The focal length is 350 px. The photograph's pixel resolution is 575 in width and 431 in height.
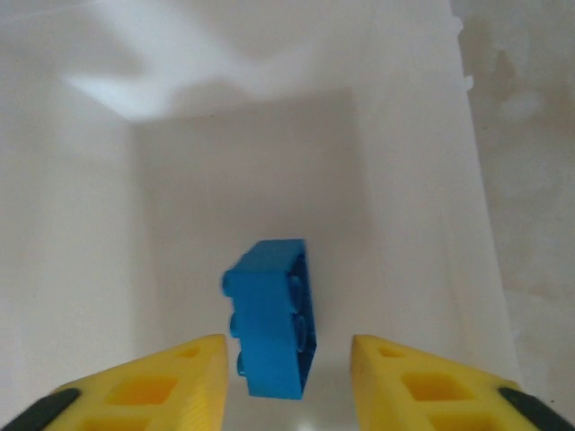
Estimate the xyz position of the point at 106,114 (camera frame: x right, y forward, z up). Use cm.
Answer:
(-7.0, 13.5, 4.0)

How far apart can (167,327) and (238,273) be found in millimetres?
67

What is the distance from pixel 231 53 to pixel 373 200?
0.083 m

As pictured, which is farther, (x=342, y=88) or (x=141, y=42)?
(x=342, y=88)

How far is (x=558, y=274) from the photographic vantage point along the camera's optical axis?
0.149 m

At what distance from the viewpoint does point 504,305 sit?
0.150 metres

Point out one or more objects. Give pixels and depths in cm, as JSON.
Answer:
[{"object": "blue brick", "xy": [269, 314], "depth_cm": 11.3}]

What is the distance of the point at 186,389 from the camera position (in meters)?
0.064

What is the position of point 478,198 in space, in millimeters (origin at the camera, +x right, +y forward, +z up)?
(83, 153, 9)

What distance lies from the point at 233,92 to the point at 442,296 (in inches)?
4.83

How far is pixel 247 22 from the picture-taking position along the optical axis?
10.0 cm

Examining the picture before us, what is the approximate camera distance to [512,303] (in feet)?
0.492

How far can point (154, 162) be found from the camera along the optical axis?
0.158 m

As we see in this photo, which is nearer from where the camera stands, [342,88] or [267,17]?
[267,17]

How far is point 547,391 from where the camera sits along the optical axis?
14.7 cm

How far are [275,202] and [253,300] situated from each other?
54 millimetres

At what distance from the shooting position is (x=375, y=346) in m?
0.082
